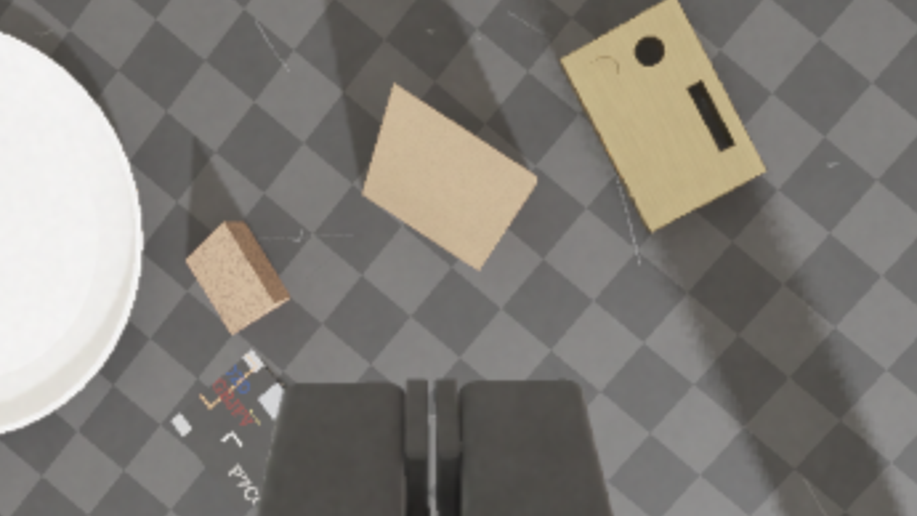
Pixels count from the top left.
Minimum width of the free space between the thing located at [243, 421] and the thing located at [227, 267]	1.2 cm
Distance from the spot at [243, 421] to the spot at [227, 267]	8.0 cm
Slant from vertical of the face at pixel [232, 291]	44 deg
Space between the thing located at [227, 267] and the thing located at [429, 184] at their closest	5.7 cm
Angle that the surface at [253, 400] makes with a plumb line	77 deg
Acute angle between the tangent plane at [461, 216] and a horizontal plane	61 deg
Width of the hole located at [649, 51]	1.4 cm
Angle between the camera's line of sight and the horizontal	86 deg
